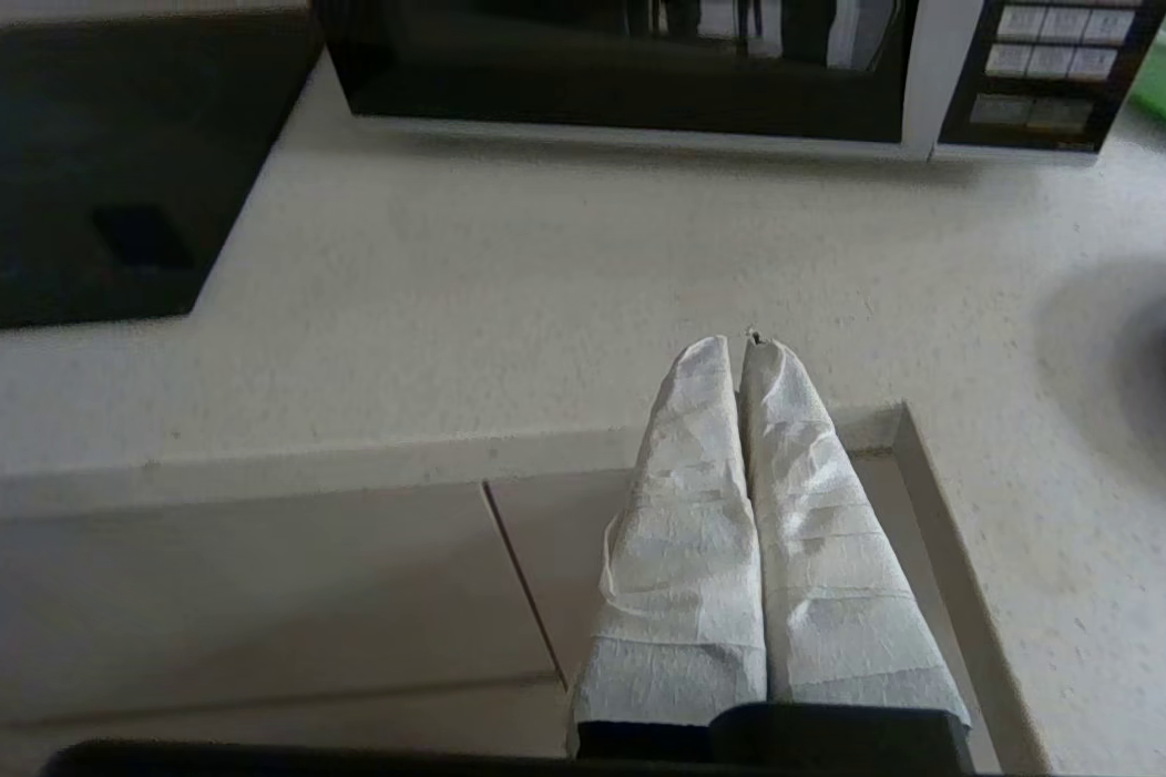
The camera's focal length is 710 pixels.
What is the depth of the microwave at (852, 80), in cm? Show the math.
Real span ~ 49.3 cm
Edges: (339, 80), (1133, 80)
Span in pixels = 1133 - 339 = 794 px
Distance = focal length * real span / span in pixels = 710 * 49.3 / 794 = 44.1 cm
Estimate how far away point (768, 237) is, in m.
0.44
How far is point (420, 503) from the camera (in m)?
0.39
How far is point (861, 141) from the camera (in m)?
0.46
